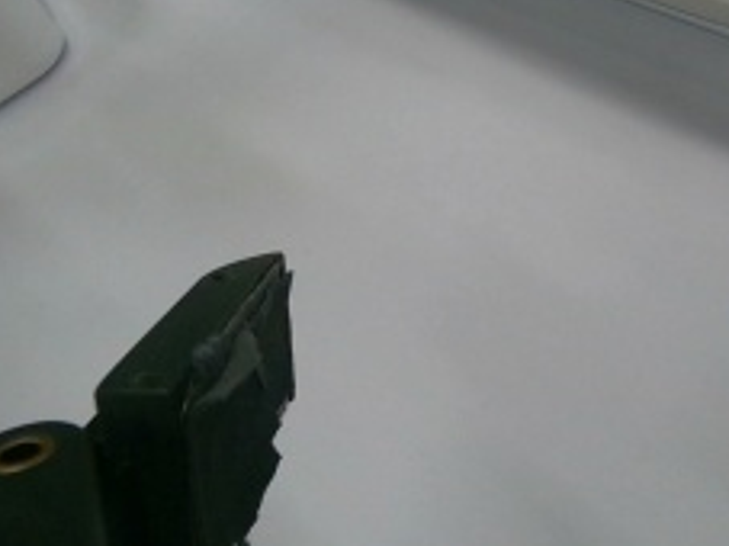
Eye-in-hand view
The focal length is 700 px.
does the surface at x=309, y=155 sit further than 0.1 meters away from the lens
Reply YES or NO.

YES

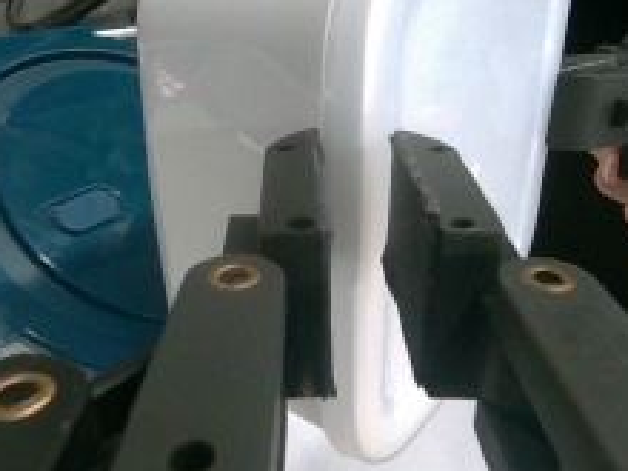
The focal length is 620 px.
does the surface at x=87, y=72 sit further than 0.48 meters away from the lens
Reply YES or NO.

NO

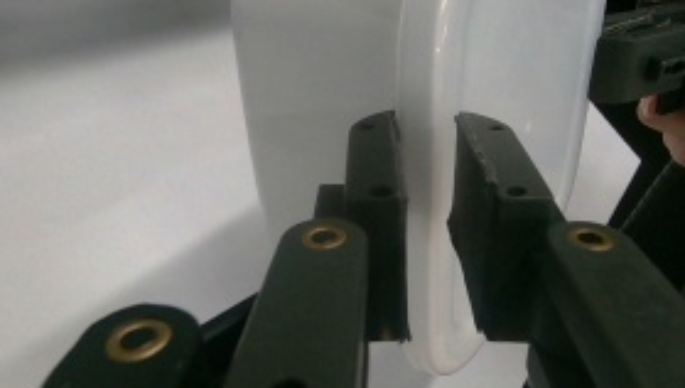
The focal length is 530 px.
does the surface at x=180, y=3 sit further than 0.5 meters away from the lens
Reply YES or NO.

NO

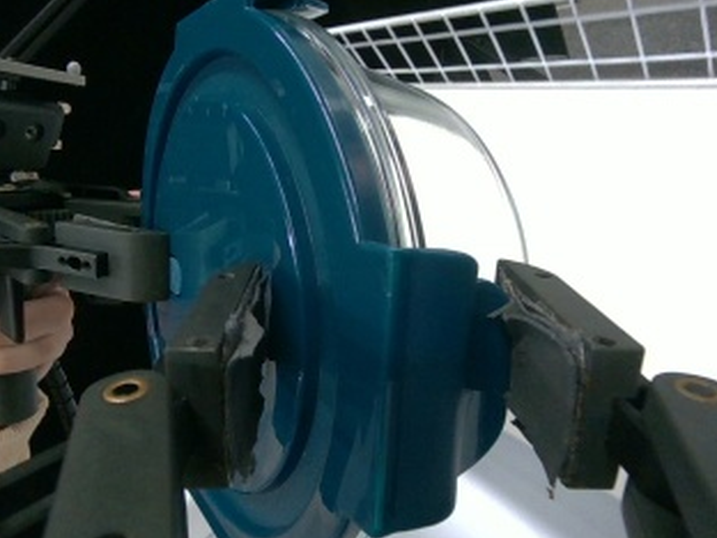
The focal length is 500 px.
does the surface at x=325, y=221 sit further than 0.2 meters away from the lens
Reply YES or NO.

NO

